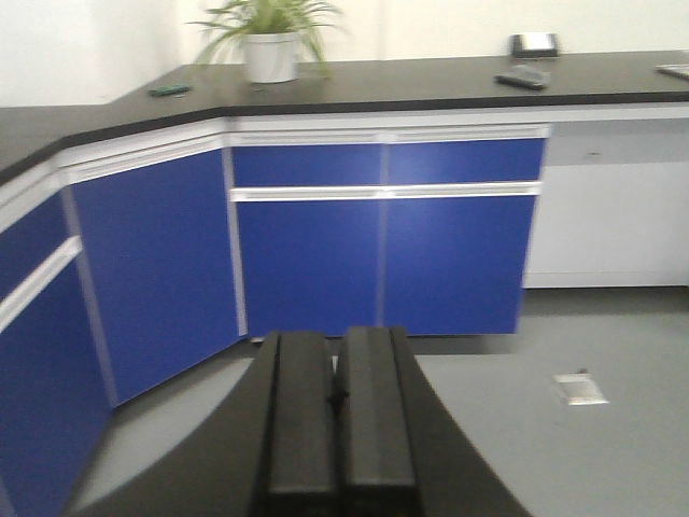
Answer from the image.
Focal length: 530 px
Along the camera's viewing axis, the spot at 362,295 is 1.48 metres out.
As far as I can tell, the spot at 581,243 is 1.80 metres from the camera.
In camera coordinates, the spot at 127,151 has a depth of 1.14 metres.
The spot at 392,200 sits 1.37 metres from the camera.
Relative to the camera, the spot at 173,213 sits at a depth of 1.26 metres.
Along the camera's viewing axis, the spot at 28,18 is 1.19 metres out.
